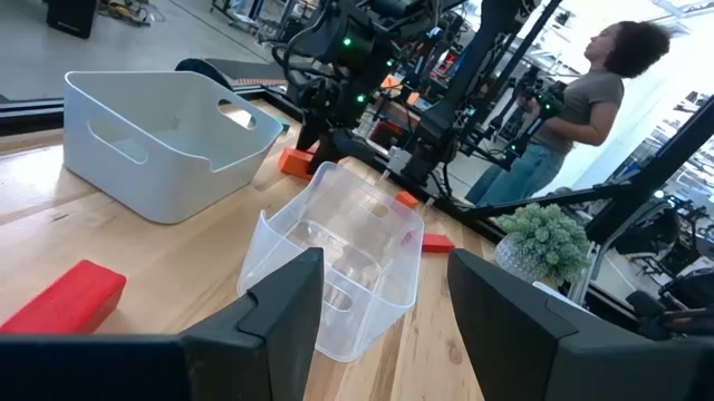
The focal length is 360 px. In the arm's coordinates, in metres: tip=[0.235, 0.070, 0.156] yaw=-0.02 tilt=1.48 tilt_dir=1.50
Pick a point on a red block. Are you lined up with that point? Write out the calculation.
Red block: at (68, 311)
Where the gripper would land if lowered straight down: below the picture
Gap right in the picture ≈ -0.116 m
Gap up in the picture ≈ 0.063 m
Picture right, in the arm's axes = (cos(yaw), sin(yaw)) = (cos(-0.02), sin(-0.02)) = (1.000, -0.020)
Picture up, in the arm's axes = (-sin(yaw), cos(yaw)) = (0.020, 1.000)
Move = gap right × picture right + gap up × picture up = -0.116 × (1.000, -0.020) + 0.063 × (0.020, 1.000) = (-0.115, 0.065) m
Target = tip + move = (0.235, 0.070) + (-0.115, 0.065) = (0.120, 0.135) m
Length of the move = √((-0.115)² + 0.065²) = 0.132 m
Lined up (within 0.02 m)? 0.132 ≥ 0.02, so no
